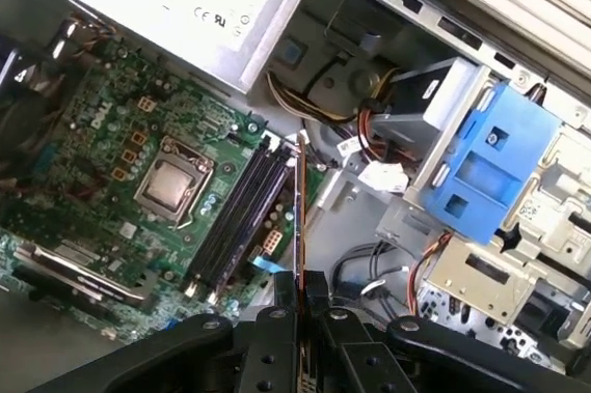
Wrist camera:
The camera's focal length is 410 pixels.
Would shoving the motherboard at (144, 214) rightward bring it closer to the middle of the picture?
[A] yes
[B] no
[A]
If the CPU socket were dragged vertically to the bottom of the photo, would the bottom-right quarter contain it?
[A] yes
[B] no
[B]
